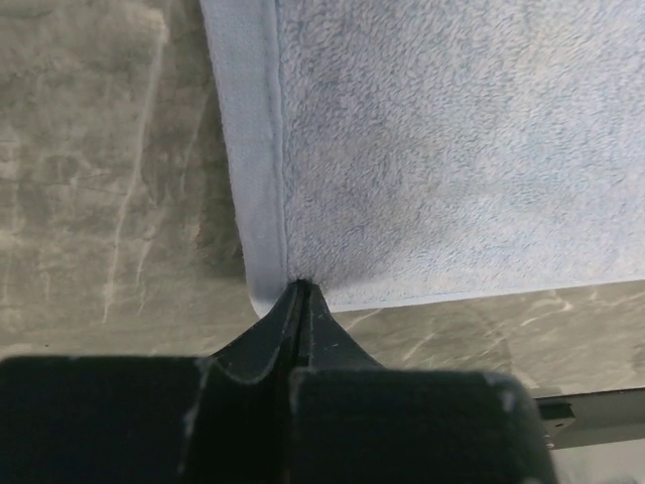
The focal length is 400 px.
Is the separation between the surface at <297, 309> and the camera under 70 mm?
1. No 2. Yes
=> 1
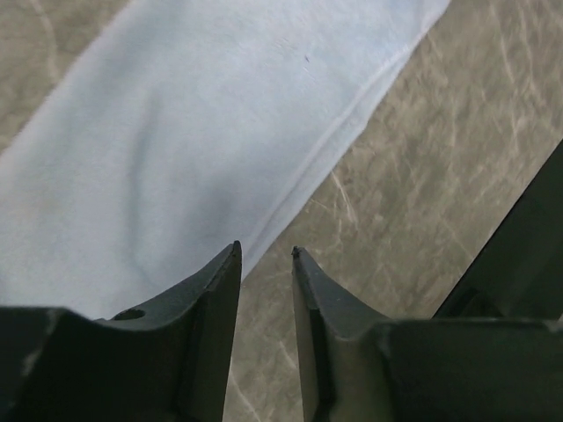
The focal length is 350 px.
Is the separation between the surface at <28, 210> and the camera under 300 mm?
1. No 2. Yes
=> 2
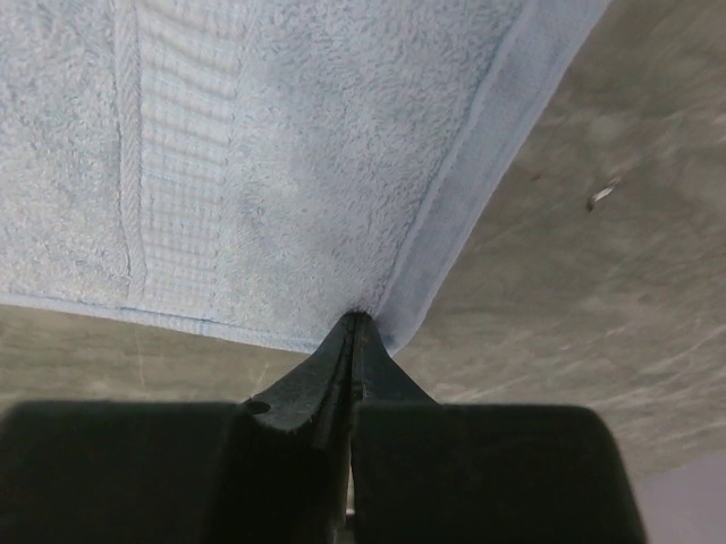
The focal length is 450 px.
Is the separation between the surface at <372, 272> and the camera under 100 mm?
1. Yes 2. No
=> 2
